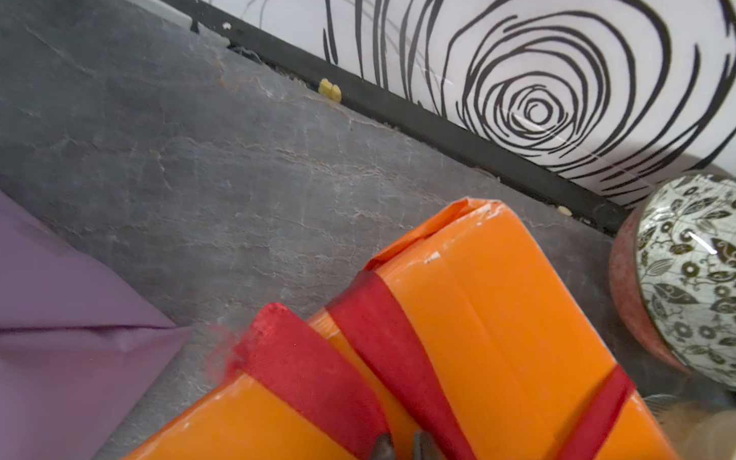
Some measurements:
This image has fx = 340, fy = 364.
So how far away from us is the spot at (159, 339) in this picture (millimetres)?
Its depth is about 163 mm.
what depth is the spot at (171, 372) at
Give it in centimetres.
19.5 cm or so.
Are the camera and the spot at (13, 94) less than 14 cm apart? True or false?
False
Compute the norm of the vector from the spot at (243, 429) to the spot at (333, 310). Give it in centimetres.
Close to 3.7 cm.
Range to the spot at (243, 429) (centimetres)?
9.1 cm from the camera.
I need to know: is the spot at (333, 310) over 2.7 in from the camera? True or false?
True
